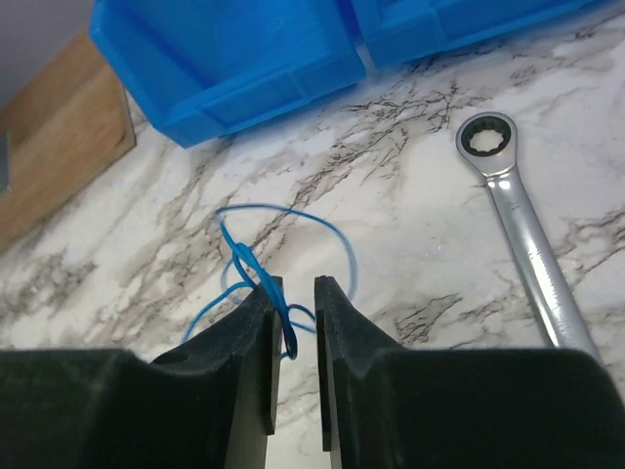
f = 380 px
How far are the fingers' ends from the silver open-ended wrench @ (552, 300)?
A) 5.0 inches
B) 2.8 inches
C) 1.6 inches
A)
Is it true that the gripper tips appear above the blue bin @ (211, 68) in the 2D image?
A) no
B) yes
A)
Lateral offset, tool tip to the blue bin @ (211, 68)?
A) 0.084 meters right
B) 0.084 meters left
B)
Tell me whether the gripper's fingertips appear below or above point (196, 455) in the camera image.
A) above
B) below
A)
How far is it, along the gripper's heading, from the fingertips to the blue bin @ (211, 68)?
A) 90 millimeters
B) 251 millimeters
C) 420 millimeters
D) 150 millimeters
B)
